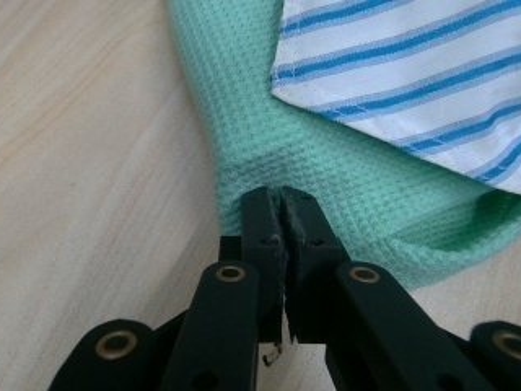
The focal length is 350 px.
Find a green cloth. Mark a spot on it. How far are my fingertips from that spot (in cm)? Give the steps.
Where the fingertips would meet: pixel (274, 219), depth ≈ 11.4 cm
Green cloth: pixel (323, 163), depth ≈ 9.7 cm
Forward = object depth - fingertip depth = 9.7 - 11.4 = -1.7 cm
Right of the fingertips ≈ 1.2 cm
Down from the fingertips ≈ -1.6 cm
Straight-line distance = sqrt(forward^2 + right^2 + down^2) = sqrt((-1.7)^2 + 1.2^2 + (-1.6)^2) = 2.6 cm
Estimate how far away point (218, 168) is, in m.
0.097
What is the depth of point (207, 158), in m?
0.122
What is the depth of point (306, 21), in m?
0.108
